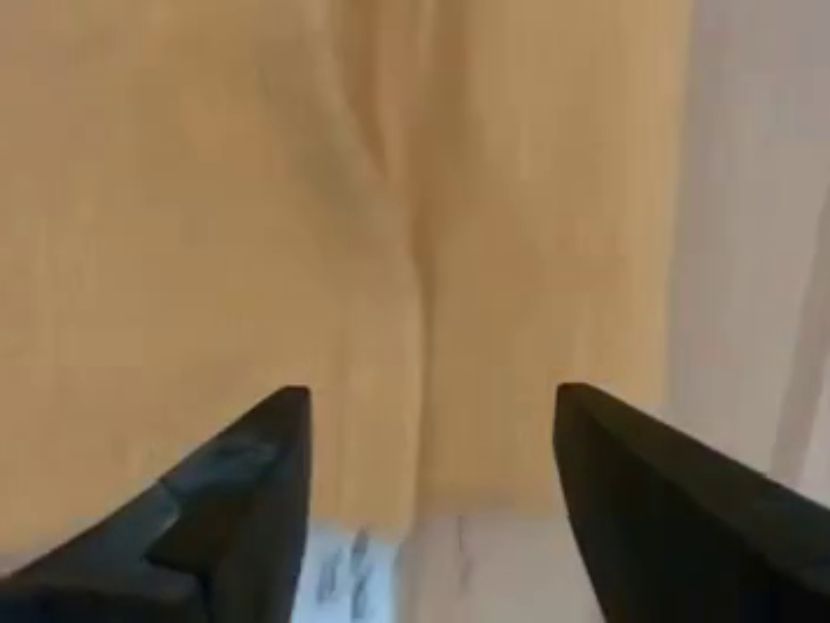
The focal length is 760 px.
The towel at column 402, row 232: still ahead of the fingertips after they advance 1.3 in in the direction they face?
Yes

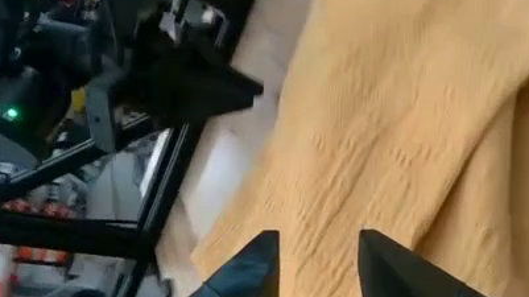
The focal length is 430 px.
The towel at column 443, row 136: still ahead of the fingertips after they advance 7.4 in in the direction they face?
No

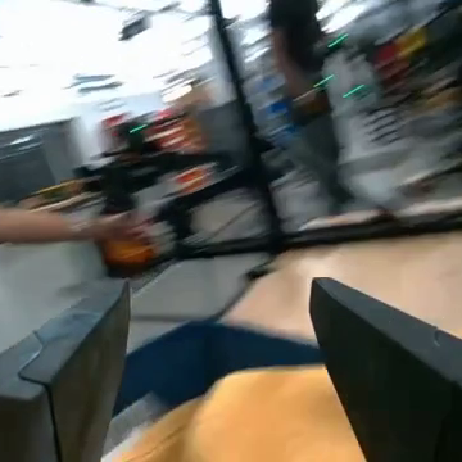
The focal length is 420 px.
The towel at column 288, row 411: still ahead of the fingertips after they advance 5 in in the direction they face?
No

